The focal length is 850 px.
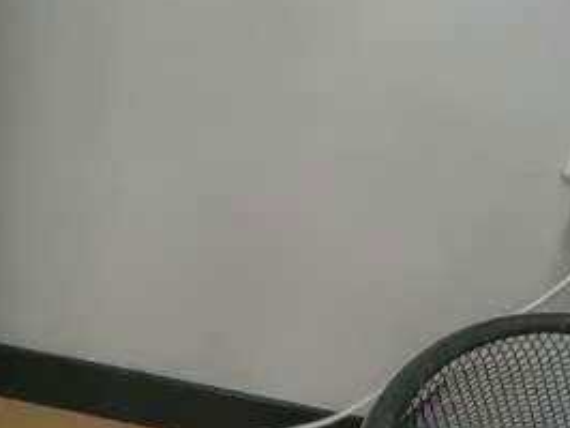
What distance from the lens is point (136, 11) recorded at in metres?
0.793

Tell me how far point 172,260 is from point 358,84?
24.8cm

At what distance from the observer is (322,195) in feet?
2.714

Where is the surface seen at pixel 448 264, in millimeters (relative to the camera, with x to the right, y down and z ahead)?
(163, 51, 838)

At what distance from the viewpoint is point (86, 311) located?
86.5 cm

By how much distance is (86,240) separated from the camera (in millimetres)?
847

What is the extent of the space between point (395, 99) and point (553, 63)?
0.146 meters

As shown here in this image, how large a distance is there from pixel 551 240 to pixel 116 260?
1.411 ft

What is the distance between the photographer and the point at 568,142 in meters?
0.805

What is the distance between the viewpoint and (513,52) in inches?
31.06

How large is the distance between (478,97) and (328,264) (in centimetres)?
21.1

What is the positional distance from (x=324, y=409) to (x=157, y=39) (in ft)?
1.323

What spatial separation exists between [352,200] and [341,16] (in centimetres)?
16.7

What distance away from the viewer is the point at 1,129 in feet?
2.704

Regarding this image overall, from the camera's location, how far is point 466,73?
0.794 metres

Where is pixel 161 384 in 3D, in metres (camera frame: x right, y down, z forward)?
(-0.128, 0.178, 0.870)

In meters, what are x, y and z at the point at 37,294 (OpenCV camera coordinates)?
(-0.251, 0.083, 0.863)

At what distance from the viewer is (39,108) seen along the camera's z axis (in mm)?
817
